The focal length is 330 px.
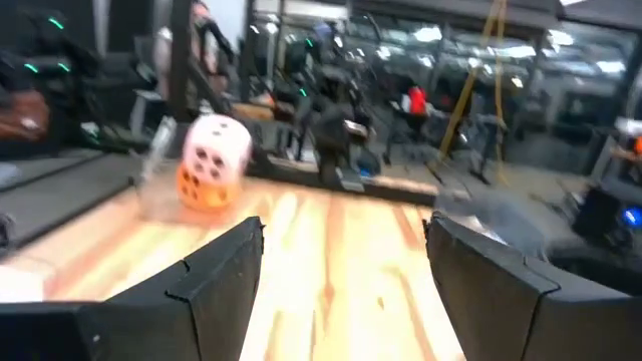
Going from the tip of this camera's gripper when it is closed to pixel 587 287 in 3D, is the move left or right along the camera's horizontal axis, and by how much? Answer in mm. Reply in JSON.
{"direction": "right", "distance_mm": 40}

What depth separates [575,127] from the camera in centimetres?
433.6

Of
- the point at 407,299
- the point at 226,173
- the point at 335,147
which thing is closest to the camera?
the point at 407,299

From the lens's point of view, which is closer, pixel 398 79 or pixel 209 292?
pixel 209 292

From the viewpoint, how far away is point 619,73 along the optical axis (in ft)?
13.510

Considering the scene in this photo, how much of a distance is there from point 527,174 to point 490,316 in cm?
523.8

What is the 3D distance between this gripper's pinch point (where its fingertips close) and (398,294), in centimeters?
37.0

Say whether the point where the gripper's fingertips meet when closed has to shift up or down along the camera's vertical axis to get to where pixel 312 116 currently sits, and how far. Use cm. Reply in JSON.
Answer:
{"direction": "up", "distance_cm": 12.0}

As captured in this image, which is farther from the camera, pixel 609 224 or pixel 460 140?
pixel 460 140

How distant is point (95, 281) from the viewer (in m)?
0.368

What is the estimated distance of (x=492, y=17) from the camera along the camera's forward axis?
13.045 ft

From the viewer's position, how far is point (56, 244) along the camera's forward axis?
0.418m

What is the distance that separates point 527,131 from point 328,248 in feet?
15.851

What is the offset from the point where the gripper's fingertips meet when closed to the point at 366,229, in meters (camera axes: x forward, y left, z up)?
(0.501, -0.078, -0.076)

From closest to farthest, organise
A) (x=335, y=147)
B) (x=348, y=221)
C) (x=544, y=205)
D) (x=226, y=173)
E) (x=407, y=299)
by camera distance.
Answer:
(x=407, y=299) → (x=226, y=173) → (x=348, y=221) → (x=335, y=147) → (x=544, y=205)

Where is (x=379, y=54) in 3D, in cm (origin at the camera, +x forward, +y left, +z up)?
(396.5, -73.7, 149.7)

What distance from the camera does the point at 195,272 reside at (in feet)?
0.224

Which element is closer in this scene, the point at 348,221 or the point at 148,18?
the point at 348,221

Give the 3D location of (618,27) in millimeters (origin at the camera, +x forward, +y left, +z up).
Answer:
(3997, -3682, 1848)

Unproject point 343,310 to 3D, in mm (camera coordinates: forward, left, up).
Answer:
(392, -30, -158)

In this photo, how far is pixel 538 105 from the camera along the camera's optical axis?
4.294 meters

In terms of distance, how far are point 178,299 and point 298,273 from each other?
1.324ft

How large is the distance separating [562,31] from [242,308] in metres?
5.364

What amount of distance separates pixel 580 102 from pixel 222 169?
5.280m

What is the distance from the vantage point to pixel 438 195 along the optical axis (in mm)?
673

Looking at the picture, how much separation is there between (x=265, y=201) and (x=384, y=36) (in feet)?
12.470

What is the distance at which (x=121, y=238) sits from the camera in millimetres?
456
